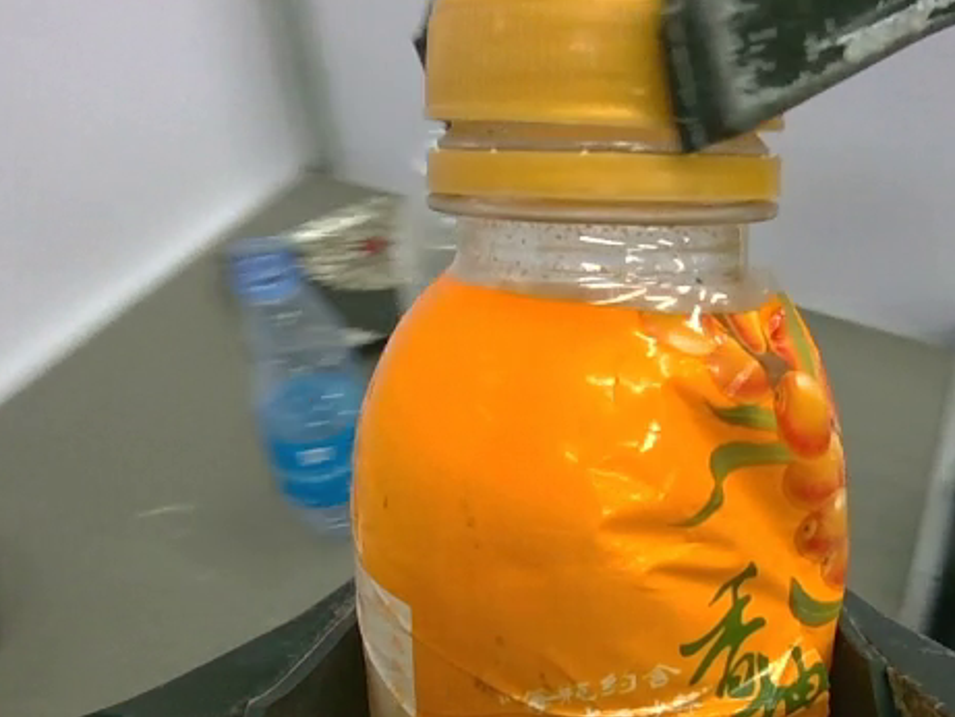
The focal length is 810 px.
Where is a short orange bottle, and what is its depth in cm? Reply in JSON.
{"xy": [597, 591], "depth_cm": 7.8}
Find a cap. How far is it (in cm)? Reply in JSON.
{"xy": [550, 65], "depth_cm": 7.5}
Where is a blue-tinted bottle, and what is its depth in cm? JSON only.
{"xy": [297, 384], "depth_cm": 46.0}
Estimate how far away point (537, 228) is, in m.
0.082
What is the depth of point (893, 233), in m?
0.709
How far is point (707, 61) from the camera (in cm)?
7.0
